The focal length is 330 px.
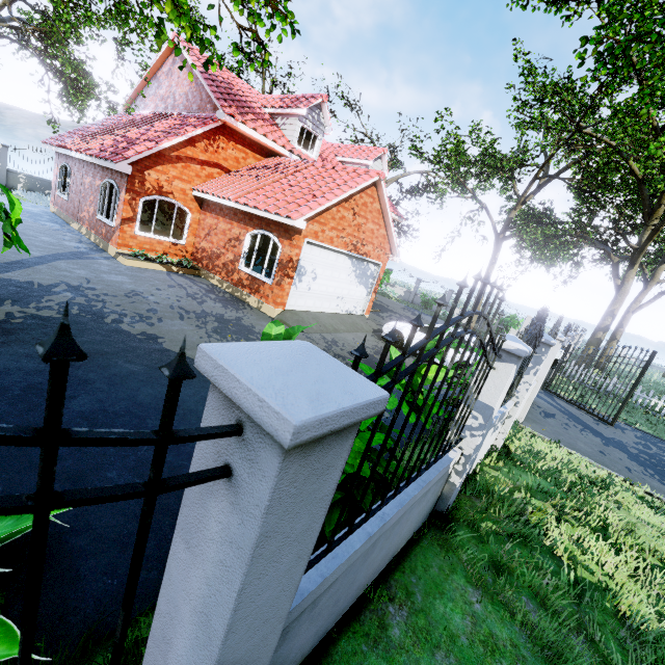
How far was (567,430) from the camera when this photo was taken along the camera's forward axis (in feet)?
32.3

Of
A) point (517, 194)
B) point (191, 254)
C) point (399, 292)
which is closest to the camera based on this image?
point (191, 254)

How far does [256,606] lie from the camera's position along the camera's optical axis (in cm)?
104

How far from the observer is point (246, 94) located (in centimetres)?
1653

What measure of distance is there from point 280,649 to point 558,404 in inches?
547

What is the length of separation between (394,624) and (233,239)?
41.1ft

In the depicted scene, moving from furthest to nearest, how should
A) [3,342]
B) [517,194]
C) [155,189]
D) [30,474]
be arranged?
[517,194] > [155,189] > [3,342] > [30,474]

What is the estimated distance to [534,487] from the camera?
5344mm

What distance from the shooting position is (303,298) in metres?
12.4

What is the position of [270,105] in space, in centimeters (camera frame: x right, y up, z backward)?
(-316, 1161, -1700)

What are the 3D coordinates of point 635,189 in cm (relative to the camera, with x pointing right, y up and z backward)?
(1954, 922, -2145)

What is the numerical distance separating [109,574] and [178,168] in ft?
45.6

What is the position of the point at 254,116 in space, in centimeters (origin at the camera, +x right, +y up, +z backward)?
(-347, 952, -1469)

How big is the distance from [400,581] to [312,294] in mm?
10382

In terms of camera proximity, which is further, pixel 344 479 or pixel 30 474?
pixel 30 474

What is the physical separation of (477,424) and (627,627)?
224 centimetres

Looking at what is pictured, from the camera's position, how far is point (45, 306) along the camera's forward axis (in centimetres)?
681

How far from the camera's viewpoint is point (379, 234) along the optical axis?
1414cm

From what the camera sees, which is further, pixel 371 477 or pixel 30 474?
pixel 30 474

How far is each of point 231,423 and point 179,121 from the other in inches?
661

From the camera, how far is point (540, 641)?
9.05 feet

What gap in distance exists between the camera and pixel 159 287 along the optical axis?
1070 centimetres

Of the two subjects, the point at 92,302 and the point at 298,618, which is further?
the point at 92,302
